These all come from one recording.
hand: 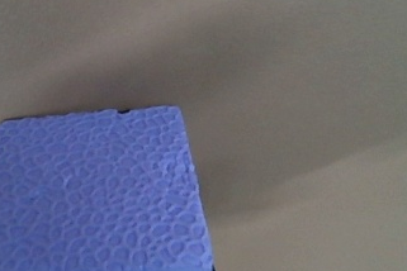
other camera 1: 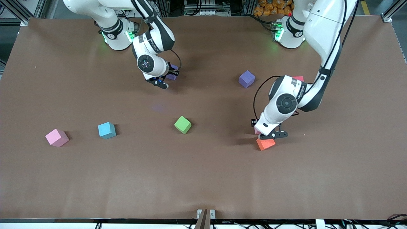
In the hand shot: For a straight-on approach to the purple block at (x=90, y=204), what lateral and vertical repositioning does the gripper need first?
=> left 1 millimeter / up 32 millimeters
